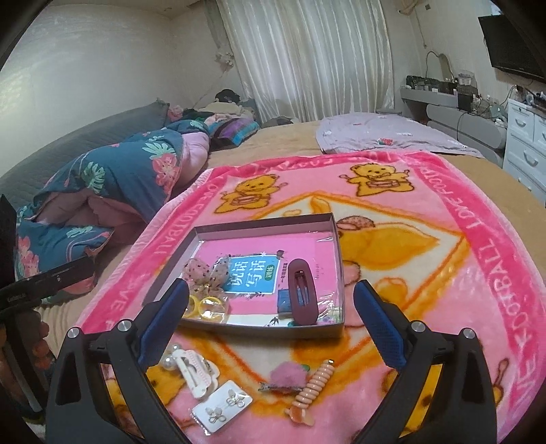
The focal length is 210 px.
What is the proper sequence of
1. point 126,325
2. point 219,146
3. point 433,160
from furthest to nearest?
1. point 219,146
2. point 433,160
3. point 126,325

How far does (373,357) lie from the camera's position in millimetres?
183

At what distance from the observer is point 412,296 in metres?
0.230

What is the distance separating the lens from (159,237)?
53.3 centimetres

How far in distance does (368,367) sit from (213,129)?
1502mm

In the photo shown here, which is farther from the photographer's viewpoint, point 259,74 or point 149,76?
point 259,74

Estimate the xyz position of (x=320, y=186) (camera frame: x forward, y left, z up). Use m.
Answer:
(0.554, -0.136, 0.103)

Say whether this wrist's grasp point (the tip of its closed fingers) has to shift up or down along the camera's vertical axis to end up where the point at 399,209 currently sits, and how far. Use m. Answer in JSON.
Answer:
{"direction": "up", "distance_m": 0.068}

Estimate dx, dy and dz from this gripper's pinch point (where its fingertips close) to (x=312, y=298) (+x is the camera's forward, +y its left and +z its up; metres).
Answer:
(0.114, -0.050, -0.055)

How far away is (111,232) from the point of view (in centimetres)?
51.1

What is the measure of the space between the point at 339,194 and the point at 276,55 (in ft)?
8.389

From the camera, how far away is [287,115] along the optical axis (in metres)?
2.512

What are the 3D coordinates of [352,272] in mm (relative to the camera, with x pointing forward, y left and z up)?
(302, -127, -74)

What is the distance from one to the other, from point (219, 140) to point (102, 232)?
0.997 metres

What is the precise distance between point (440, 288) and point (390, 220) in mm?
183

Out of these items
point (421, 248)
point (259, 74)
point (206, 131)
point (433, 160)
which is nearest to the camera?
point (421, 248)

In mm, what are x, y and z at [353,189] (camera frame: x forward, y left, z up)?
(504, -212, 89)

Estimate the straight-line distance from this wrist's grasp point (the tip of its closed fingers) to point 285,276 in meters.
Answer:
0.199

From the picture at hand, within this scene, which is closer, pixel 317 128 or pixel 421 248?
pixel 421 248

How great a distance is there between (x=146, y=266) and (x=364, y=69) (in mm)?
2954

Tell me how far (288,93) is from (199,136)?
6.012 ft

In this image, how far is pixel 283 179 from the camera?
65.0 cm

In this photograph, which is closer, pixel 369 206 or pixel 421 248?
pixel 421 248

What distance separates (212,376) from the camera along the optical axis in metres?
0.192

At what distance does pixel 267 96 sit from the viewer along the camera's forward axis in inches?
94.23

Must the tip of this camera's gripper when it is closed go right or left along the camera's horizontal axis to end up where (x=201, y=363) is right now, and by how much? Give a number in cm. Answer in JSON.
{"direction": "left", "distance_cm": 8.2}

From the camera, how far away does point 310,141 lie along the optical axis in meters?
1.005
